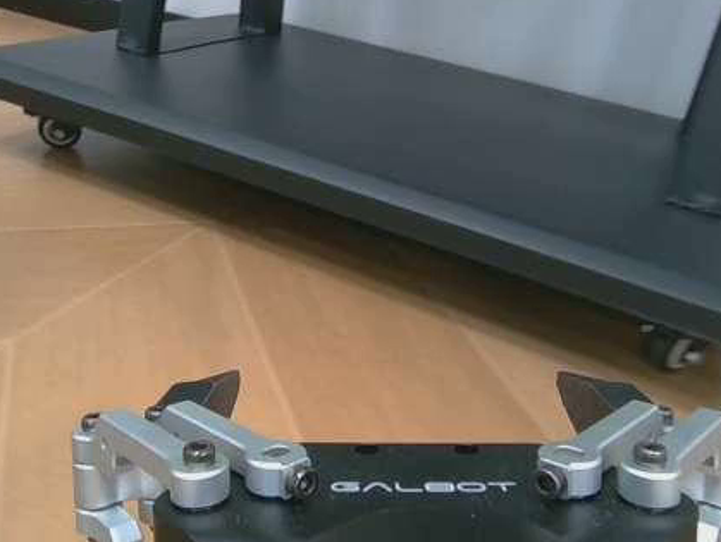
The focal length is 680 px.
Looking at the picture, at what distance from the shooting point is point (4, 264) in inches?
18.27

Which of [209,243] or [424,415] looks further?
[209,243]

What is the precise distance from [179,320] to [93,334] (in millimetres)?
52

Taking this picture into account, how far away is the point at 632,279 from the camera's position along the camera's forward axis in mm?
393

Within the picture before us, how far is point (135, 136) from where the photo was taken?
0.523m

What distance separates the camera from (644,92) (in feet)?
2.561

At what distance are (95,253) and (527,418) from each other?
1.051ft

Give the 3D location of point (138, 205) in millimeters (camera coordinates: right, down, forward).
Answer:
(-186, -55, 565)

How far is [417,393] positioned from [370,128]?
244mm

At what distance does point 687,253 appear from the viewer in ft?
1.368

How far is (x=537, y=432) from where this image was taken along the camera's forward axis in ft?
1.275

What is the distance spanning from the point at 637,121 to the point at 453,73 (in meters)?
0.214

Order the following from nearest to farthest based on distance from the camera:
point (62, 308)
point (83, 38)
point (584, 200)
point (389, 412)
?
point (389, 412) < point (62, 308) < point (584, 200) < point (83, 38)

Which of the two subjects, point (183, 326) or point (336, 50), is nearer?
point (183, 326)

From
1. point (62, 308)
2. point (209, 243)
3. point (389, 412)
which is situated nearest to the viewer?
point (389, 412)

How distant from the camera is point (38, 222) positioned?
1.705 feet

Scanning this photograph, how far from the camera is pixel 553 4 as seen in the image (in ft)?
2.561

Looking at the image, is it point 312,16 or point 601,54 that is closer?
point 601,54

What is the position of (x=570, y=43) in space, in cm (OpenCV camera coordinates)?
(25.3, -27.4, 79.1)

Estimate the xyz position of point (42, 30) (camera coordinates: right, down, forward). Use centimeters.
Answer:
(-49.8, -37.7, 103.2)

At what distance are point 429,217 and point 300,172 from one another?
0.099m

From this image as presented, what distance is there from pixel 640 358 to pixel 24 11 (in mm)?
1098

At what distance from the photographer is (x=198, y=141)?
0.499 meters
